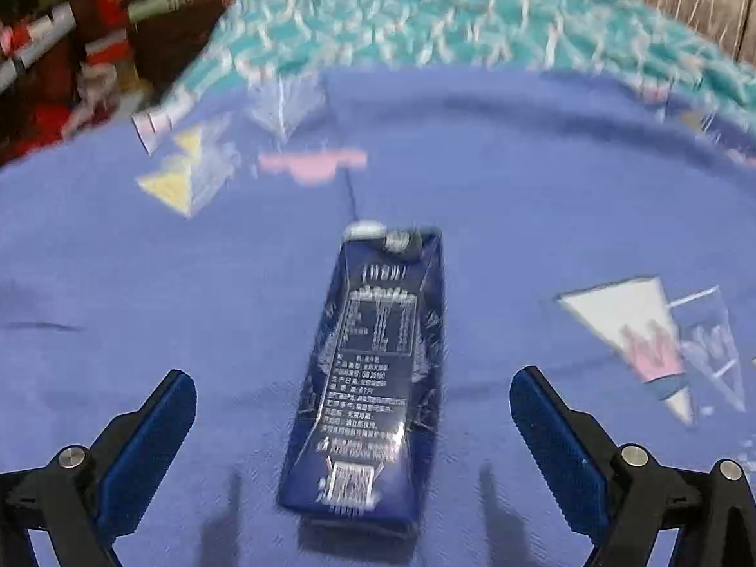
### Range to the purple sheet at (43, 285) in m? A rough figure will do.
Roughly 0.23 m

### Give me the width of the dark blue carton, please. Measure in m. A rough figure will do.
Roughly 0.05 m

